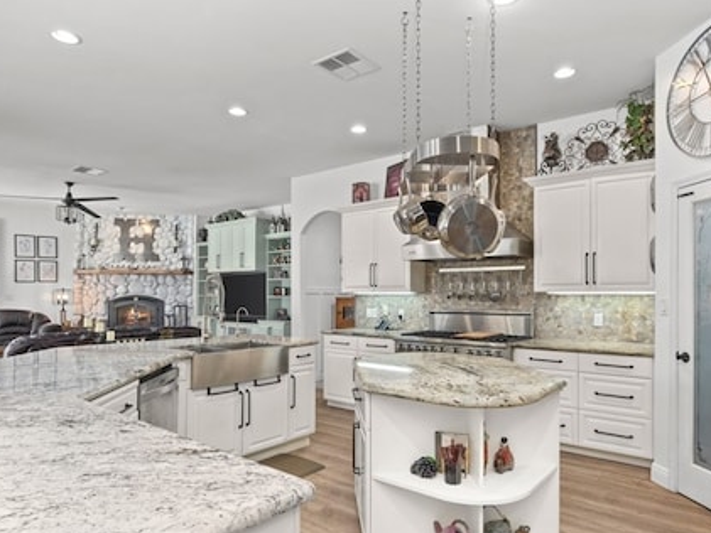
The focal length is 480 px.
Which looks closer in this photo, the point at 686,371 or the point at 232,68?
the point at 686,371

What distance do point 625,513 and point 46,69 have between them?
4770 mm

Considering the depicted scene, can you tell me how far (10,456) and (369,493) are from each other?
4.72 ft

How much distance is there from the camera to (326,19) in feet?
9.56

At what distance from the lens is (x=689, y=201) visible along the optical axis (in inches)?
114

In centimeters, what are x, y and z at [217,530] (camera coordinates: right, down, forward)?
(-22, 43, 77)

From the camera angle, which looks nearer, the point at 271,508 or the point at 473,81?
the point at 271,508

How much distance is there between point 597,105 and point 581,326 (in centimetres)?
191

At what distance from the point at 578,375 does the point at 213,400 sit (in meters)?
2.76

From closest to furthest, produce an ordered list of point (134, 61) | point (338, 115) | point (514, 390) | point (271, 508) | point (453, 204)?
point (271, 508) → point (514, 390) → point (453, 204) → point (134, 61) → point (338, 115)

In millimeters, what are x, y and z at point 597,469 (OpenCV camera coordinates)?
(1778, 1498, 3381)

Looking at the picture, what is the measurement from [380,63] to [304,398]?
2.68m

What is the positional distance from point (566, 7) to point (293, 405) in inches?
131

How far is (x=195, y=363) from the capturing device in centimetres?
327

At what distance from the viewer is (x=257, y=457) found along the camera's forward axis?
12.2 ft

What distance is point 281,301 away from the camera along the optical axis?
309 inches

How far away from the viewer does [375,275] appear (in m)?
5.55

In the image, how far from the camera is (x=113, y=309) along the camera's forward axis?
31.8ft

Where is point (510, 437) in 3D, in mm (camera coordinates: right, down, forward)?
(705, 777, 2111)

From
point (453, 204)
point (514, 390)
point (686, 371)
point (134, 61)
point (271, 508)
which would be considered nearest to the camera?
point (271, 508)

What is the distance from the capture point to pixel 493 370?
7.90 ft

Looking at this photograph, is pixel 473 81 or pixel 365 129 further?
pixel 365 129

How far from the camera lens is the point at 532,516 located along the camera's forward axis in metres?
2.12
